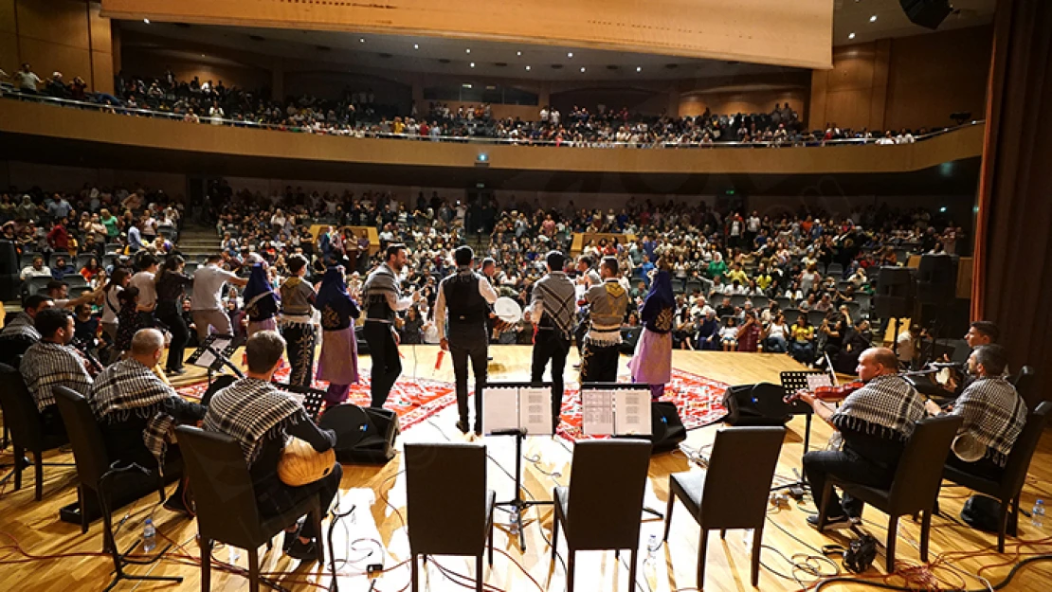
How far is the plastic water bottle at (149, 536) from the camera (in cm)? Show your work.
Endpoints: (148, 516), (148, 552)
Real span ≈ 20.3 cm
Span in the image = 552 - 516 = 36 px
Focal length ≈ 570 px
Depth = focal length * real span / span in the image = 570 * 20.3 / 36 = 321.4 cm
